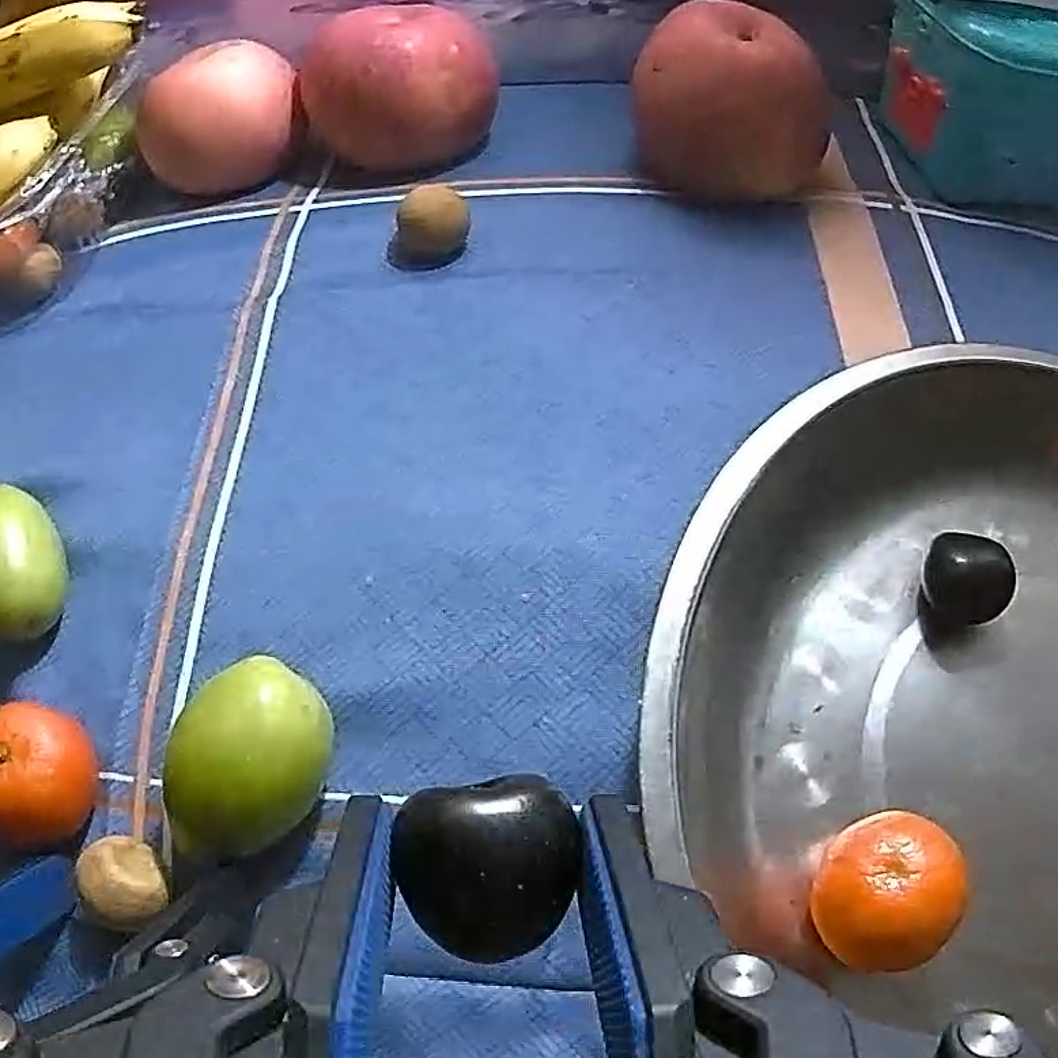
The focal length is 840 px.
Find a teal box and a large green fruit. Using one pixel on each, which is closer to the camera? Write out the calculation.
Teal box: pixel (997, 98), depth ≈ 21.6 cm
Large green fruit: pixel (249, 737), depth ≈ 18.1 cm
Depths: 18.1 < 21.6
Closer: large green fruit
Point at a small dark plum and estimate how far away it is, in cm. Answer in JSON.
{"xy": [967, 584], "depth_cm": 18.8}
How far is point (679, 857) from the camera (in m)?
0.16
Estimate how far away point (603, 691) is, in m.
0.21
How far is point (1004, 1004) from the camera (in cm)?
16.0
